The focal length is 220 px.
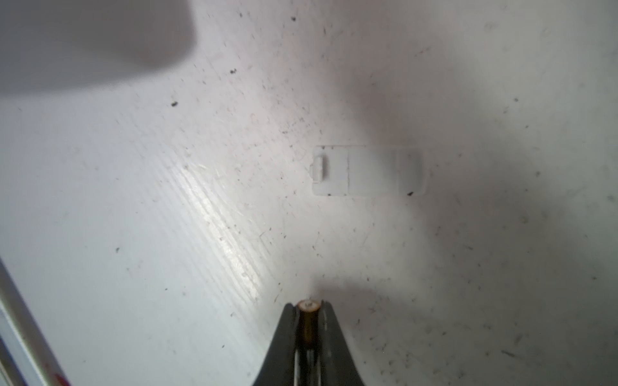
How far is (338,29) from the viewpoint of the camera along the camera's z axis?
119mm

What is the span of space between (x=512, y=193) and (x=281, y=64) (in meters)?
0.140

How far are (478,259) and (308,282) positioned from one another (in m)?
0.091

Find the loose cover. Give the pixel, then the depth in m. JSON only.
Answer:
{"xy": [369, 170], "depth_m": 0.117}

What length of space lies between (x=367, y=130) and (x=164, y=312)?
0.461 ft

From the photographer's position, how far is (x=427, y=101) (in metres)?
0.118

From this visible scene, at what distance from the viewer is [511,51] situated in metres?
0.119

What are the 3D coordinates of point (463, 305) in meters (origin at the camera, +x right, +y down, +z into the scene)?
(0.082, 0.057, 0.114)

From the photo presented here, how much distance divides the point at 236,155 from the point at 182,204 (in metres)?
0.037

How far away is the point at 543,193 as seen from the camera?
11.6cm

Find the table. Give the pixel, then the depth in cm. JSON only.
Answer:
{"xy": [134, 200], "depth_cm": 11.5}

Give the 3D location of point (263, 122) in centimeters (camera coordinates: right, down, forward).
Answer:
(-2.4, -3.4, 11.6)

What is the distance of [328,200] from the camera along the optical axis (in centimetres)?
11.6

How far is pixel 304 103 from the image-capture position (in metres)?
0.117

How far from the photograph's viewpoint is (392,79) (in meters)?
0.118

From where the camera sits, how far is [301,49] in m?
0.118
